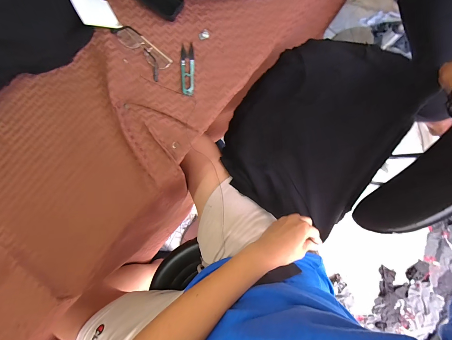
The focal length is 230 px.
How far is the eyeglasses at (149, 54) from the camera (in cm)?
42.4
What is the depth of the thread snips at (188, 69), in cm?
42.6
